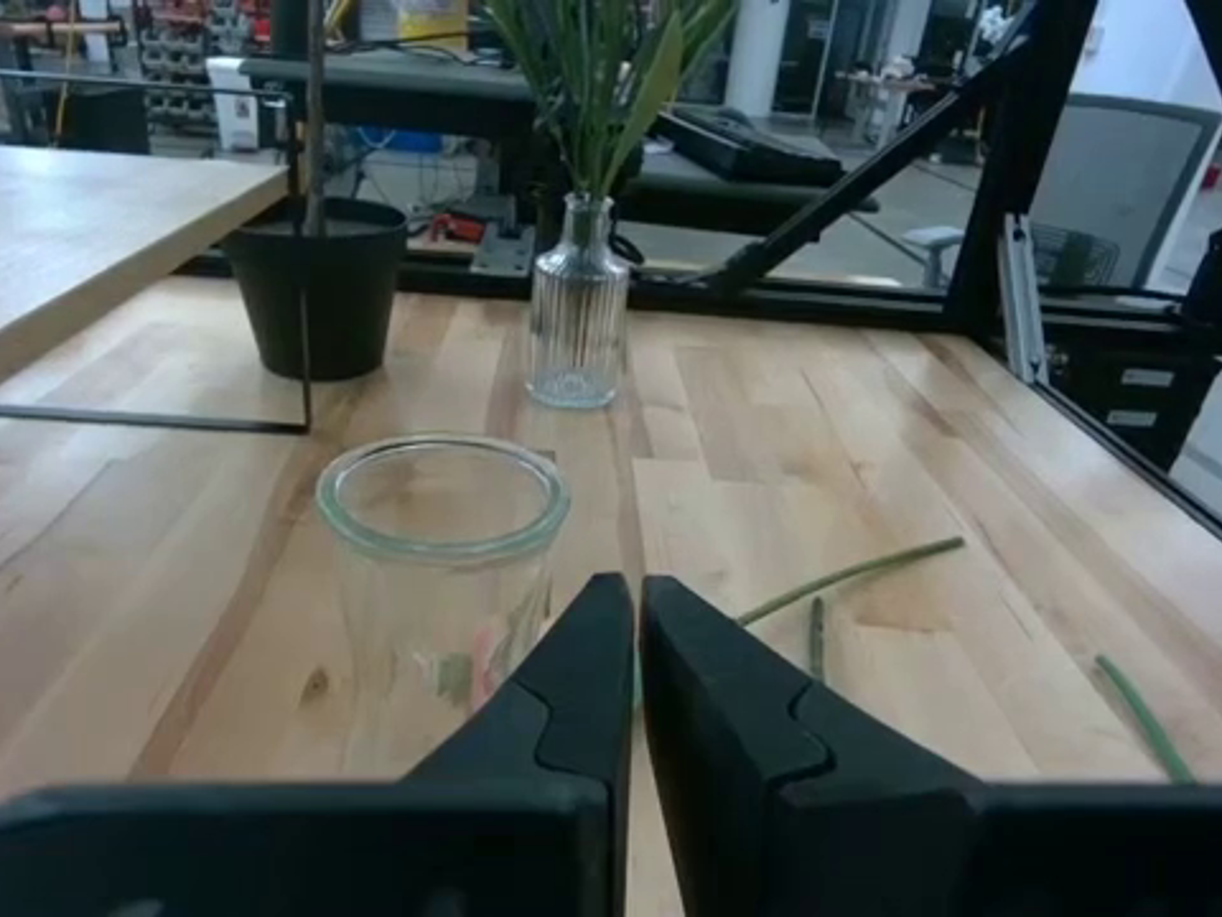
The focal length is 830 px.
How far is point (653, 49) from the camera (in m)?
0.494
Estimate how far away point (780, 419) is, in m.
0.530
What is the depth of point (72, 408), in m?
0.465
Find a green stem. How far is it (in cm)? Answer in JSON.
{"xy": [1151, 727], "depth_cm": 30.9}
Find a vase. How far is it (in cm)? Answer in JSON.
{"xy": [581, 276], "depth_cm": 49.6}
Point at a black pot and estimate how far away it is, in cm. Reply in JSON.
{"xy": [347, 263], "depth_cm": 49.9}
